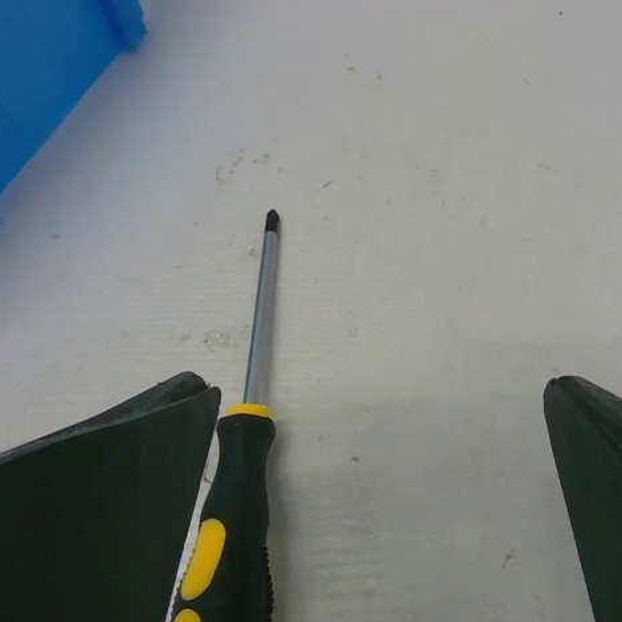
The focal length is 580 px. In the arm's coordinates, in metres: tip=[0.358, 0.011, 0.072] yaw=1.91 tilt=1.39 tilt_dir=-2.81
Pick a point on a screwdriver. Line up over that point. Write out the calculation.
Screwdriver: pixel (234, 498)
Where the gripper would land: (382, 462)
Error right in the image ~ -0.047 m
Error up in the image ~ -0.017 m
Image right, in the arm's axes = (cos(yaw), sin(yaw)) = (cos(1.91), sin(1.91)) = (-0.333, 0.943)
Image up, in the arm's axes = (-sin(yaw), cos(yaw)) = (-0.943, -0.333)
Move = error right * image right + error up * image up = -0.047 * (-0.333, 0.943) + (-0.017) * (-0.943, -0.333) = (0.032, -0.039) m
New position = tip + move = (0.358, 0.011) + (0.032, -0.039) = (0.390, -0.028) m
Length of the move = sqrt(0.032**2 + (-0.039)**2) = 0.050 m
Lined up before the move (within 0.02 m)? 0.050 >= 0.02, so no
